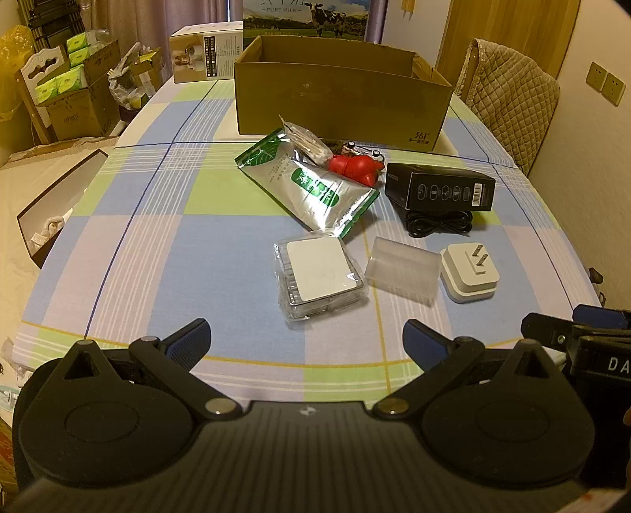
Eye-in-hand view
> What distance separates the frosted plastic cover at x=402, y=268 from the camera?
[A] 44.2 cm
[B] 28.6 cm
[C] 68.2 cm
[B] 28.6 cm
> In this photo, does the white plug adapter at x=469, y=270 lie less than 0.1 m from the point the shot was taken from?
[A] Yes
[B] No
[B] No
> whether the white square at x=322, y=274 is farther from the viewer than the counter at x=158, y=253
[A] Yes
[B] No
[B] No
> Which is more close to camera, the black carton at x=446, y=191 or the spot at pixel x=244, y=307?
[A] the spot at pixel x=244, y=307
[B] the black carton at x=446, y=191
[A] the spot at pixel x=244, y=307
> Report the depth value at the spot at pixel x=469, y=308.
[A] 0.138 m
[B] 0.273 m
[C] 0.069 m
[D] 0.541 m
[B] 0.273 m
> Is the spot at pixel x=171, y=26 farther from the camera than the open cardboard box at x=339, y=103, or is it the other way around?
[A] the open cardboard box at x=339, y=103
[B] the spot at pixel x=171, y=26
[B] the spot at pixel x=171, y=26
